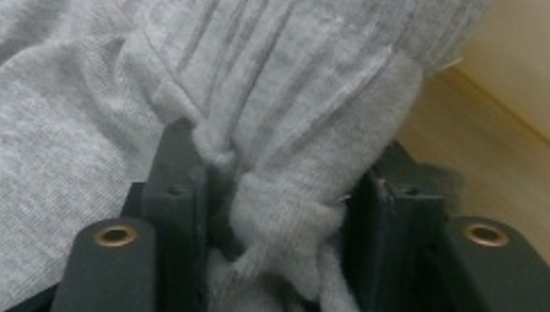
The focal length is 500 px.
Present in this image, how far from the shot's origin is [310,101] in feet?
0.262

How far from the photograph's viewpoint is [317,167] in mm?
79

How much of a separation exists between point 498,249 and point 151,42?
0.276 feet

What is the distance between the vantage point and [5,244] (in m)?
0.095

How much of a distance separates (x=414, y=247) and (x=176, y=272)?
1.42 inches

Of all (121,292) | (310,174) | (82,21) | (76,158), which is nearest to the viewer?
(121,292)

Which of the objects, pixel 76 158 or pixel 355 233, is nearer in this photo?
pixel 355 233

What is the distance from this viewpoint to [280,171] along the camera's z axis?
81 mm

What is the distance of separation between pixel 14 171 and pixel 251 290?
0.201 ft

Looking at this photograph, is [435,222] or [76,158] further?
[76,158]

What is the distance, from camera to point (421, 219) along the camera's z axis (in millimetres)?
75

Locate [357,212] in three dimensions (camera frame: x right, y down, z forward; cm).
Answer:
(1.3, 0.9, 8.2)

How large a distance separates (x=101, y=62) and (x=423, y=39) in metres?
0.079

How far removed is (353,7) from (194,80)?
0.032 m

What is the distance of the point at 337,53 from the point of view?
0.261 feet

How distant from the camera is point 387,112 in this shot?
8.0 centimetres

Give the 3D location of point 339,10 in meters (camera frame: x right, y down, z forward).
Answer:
(0.010, -0.024, 0.081)

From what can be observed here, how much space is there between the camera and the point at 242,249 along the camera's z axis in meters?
0.084

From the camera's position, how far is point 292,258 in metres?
0.082

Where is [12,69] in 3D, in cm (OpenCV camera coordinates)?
(-7.1, -2.3, 12.7)

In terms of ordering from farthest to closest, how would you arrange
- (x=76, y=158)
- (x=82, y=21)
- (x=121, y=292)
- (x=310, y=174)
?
1. (x=82, y=21)
2. (x=76, y=158)
3. (x=310, y=174)
4. (x=121, y=292)

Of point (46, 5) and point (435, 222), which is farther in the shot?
point (46, 5)

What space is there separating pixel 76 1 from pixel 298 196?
0.104 metres
